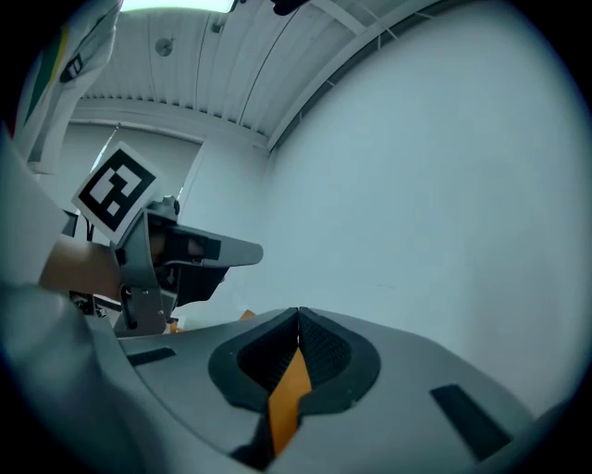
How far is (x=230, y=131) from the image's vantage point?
1.601 meters

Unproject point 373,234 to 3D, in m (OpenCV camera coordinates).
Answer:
(0.286, -0.011, 0.491)

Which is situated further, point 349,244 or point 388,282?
point 349,244

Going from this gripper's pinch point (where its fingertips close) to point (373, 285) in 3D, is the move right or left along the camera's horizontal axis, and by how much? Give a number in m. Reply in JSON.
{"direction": "right", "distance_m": 0.271}

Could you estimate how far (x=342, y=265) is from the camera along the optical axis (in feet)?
1.887

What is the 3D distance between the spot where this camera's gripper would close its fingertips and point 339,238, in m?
0.558

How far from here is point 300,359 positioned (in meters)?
0.439

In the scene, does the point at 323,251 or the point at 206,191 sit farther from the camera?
the point at 206,191

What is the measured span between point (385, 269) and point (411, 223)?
6.84 inches

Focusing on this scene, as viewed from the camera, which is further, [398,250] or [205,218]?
[205,218]

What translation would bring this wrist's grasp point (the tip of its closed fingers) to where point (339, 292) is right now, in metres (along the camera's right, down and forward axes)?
(0.182, 0.175, 0.448)

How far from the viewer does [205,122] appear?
1447mm

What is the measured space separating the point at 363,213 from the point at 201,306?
1692 mm

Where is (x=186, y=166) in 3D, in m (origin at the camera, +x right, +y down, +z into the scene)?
(-1.412, -0.914, 1.405)

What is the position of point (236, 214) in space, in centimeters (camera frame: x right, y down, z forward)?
(-70.1, -27.0, 153.6)

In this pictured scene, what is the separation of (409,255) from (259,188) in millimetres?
1743

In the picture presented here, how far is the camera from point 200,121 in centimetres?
140.6

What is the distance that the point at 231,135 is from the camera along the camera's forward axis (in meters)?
1.623

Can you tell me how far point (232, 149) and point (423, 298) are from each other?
225.5 cm

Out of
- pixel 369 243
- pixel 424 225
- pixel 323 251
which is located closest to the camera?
pixel 424 225

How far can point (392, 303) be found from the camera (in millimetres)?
369

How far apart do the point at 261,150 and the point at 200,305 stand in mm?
2116

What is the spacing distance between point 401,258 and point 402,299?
12.6cm

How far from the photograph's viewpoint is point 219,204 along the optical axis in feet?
4.817

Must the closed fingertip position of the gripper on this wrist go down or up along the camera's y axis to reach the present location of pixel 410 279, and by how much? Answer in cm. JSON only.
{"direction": "down", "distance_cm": 7.0}

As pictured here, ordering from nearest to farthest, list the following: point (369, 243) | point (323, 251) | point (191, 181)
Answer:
point (369, 243) → point (323, 251) → point (191, 181)

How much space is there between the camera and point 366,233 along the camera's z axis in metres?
0.516
